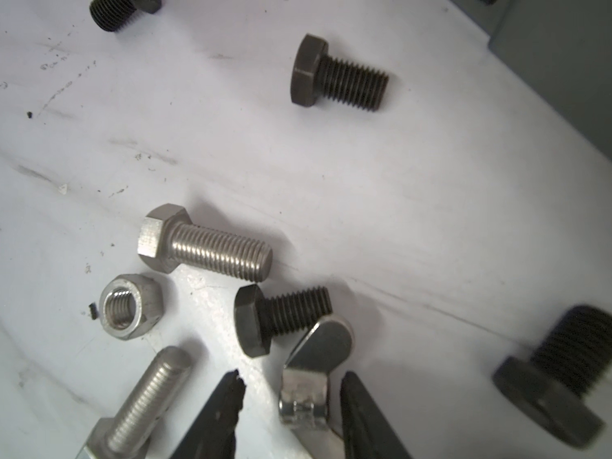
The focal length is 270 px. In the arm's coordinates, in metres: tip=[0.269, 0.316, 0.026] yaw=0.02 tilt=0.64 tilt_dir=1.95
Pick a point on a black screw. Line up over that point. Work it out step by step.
Black screw: at (328, 77)
Spot straight below the gripper: (284, 386)
Offset right in the image ≈ 0.018 m
Offset up in the image ≈ 0.103 m
Image right, in the arm's axes = (cos(yaw), sin(yaw)) = (cos(0.02), sin(0.02)) = (1.000, 0.020)
Image up, in the arm's axes = (-sin(yaw), cos(yaw)) = (-0.020, 1.000)
Move = offset right × image right + offset up × image up = 0.018 × (1.000, 0.020) + 0.103 × (-0.020, 1.000) = (0.016, 0.103) m
Target = tip + move = (0.269, 0.316) + (0.016, 0.103) = (0.285, 0.419) m
Distance to move = √(0.016² + 0.103²) = 0.104 m
Lined up to begin with (within 0.02 m)? 0.104 ≥ 0.02, so no
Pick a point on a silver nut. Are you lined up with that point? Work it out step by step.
Silver nut: at (130, 301)
Spot straight below the gripper: (284, 386)
Offset right in the image ≈ -0.074 m
Offset up in the image ≈ 0.024 m
Image right, in the arm's axes = (cos(yaw), sin(yaw)) = (cos(0.02), sin(0.02)) = (1.000, 0.020)
Image up, in the arm's axes = (-sin(yaw), cos(yaw)) = (-0.020, 1.000)
Move = offset right × image right + offset up × image up = -0.074 × (1.000, 0.020) + 0.024 × (-0.020, 1.000) = (-0.074, 0.023) m
Target = tip + move = (0.269, 0.316) + (-0.074, 0.023) = (0.195, 0.339) m
Distance to move = √((-0.074)² + 0.023²) = 0.077 m
Lined up (within 0.02 m)? 0.077 ≥ 0.02, so no
